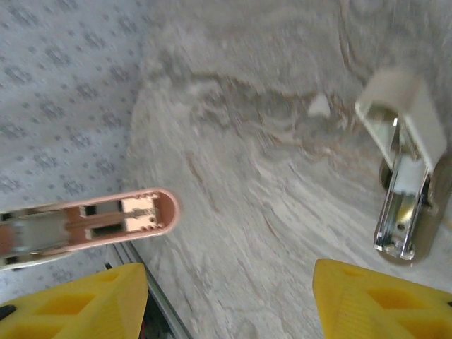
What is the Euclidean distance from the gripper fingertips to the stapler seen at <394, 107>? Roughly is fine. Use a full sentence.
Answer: The stapler seen at <394, 107> sits 3 inches from the gripper's fingertips.
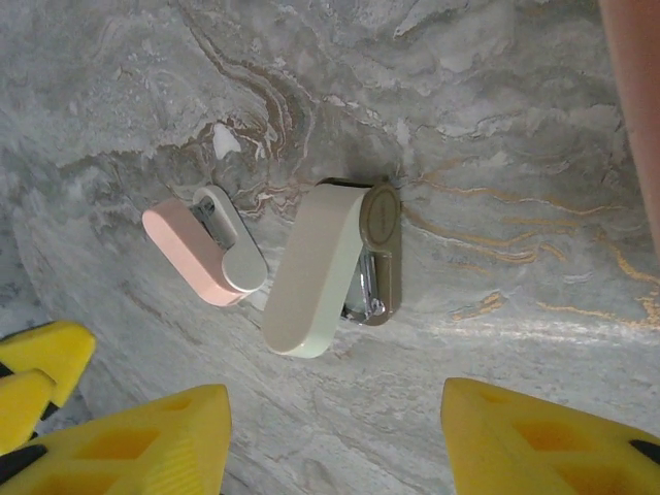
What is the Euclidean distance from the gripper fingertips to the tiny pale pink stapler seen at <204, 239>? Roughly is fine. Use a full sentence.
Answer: The tiny pale pink stapler seen at <204, 239> sits 5 inches from the gripper's fingertips.
